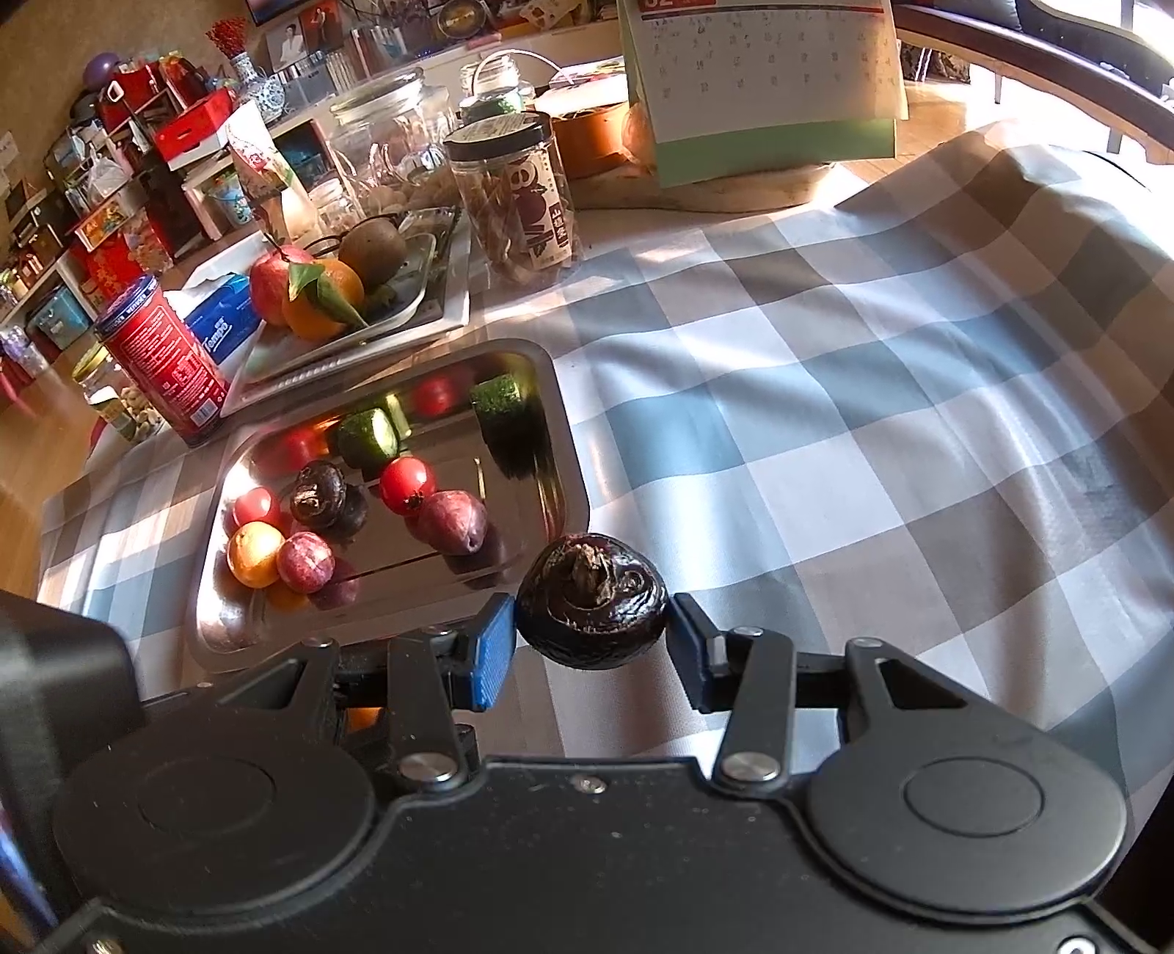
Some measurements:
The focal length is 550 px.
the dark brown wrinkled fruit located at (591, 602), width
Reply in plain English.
About 3.6 centimeters, judging by the image.
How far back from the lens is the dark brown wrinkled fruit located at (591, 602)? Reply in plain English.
About 13.1 centimeters.
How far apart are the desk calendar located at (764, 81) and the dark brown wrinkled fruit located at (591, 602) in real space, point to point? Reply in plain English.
That's roughly 44.4 centimeters.
